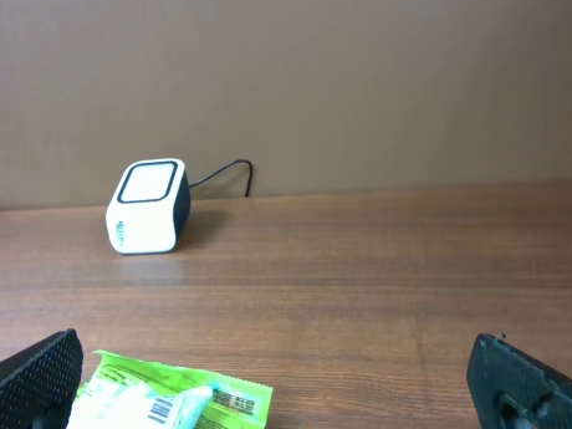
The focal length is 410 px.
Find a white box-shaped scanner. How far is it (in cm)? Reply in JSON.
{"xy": [149, 203], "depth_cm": 50.4}
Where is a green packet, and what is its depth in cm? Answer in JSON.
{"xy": [235, 410], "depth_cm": 26.5}
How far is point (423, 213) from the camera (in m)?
0.529
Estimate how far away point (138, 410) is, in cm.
23.7
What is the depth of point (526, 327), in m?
0.334
